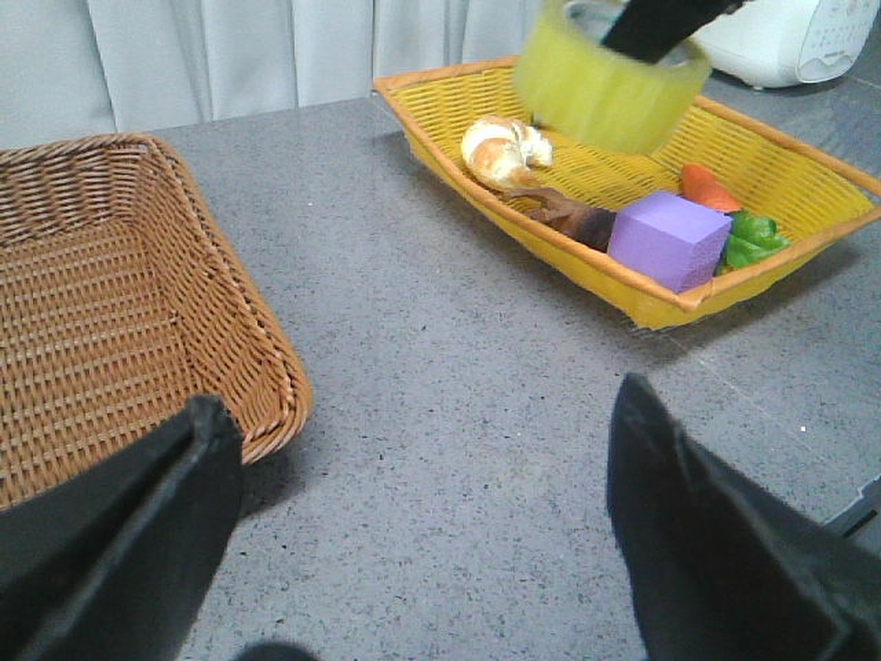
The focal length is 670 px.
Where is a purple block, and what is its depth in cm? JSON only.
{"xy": [668, 238], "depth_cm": 45.5}
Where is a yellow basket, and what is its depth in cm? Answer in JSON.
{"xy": [551, 241], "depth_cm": 47.3}
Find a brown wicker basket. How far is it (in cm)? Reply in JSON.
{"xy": [112, 305], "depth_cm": 45.4}
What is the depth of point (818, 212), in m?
0.574
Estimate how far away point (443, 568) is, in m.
0.338
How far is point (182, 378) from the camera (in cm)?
40.5
